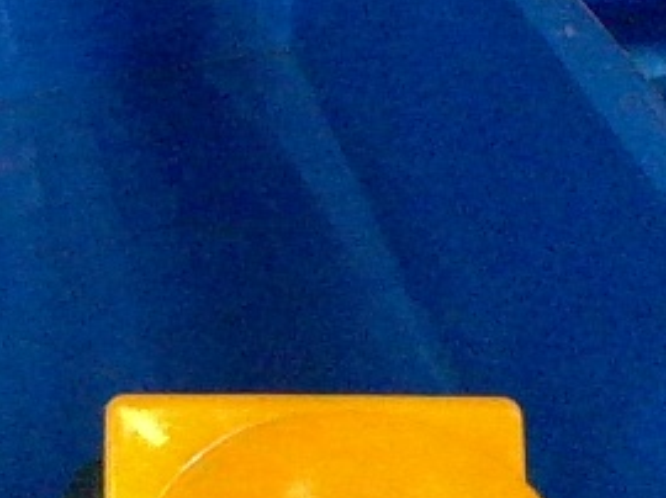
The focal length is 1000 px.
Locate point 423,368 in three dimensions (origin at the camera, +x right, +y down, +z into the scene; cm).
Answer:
(3.7, 5.2, 44.0)

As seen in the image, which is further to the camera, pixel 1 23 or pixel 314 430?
pixel 1 23

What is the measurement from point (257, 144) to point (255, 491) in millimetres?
467

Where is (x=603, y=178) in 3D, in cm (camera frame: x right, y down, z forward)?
(7.5, -2.0, 29.7)

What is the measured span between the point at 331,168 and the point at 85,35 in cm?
15.4

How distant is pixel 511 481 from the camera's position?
0.231ft

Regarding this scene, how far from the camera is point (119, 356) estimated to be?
1.425ft

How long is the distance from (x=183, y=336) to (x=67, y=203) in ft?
0.34

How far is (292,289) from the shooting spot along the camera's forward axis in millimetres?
464

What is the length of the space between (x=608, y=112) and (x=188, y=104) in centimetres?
29.9

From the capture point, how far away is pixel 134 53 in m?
0.55

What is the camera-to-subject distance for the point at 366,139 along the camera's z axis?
1.604ft

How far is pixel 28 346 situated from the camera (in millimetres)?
435

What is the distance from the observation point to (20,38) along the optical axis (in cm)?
52.1

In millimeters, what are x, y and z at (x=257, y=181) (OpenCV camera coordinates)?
(-39, -34, 509)

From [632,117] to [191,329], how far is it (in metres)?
0.23

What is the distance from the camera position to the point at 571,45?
1.029ft

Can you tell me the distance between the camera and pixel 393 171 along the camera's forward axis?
1.521 feet

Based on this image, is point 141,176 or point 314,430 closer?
point 314,430
